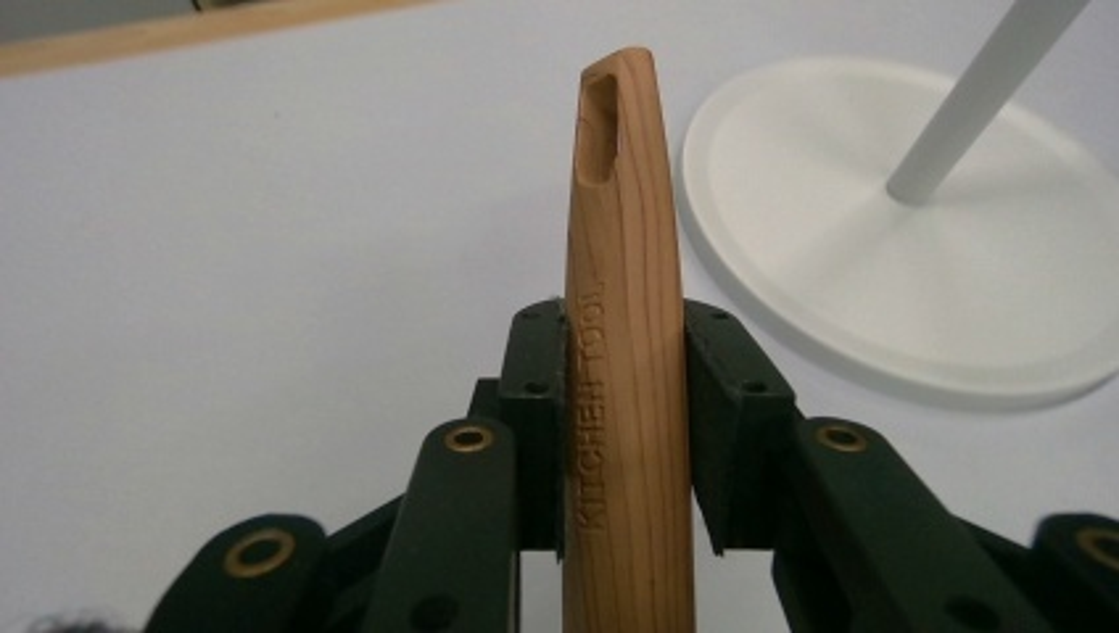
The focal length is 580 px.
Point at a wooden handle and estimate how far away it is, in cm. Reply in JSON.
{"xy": [626, 481], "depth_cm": 8.3}
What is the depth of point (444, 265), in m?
0.23
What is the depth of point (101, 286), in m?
0.22
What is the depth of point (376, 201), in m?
0.25
